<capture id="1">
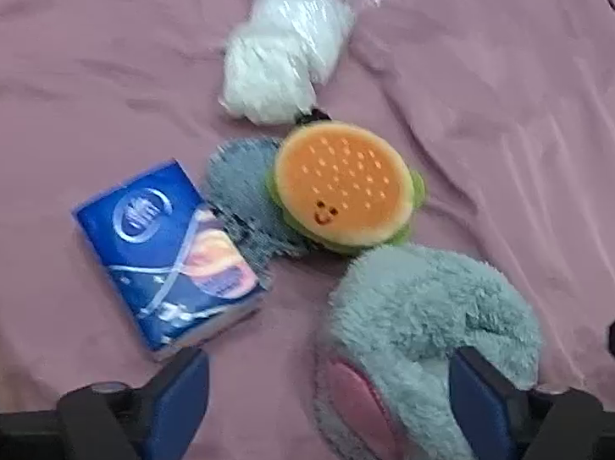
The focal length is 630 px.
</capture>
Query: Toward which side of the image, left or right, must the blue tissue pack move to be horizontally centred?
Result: right
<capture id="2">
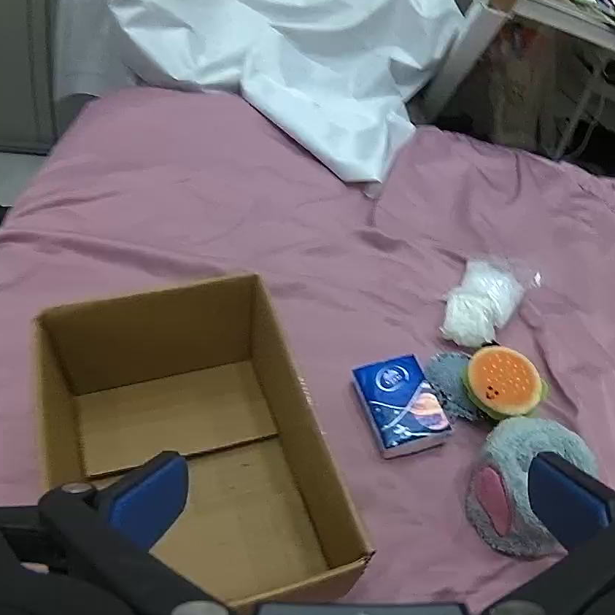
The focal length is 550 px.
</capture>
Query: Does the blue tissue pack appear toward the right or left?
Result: right
